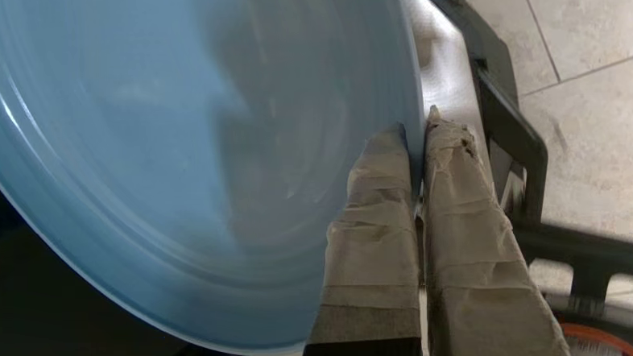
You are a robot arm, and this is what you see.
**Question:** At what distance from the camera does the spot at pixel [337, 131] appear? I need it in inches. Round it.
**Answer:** It's about 6 inches away.

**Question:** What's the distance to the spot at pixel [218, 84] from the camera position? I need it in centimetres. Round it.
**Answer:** Maybe 18 centimetres.

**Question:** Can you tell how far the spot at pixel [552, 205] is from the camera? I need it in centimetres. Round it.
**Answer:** It's roughly 70 centimetres from the lens.

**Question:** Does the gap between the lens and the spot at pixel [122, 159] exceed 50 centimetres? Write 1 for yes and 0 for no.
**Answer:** 0

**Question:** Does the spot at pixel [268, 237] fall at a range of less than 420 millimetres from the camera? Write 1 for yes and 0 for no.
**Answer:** 1

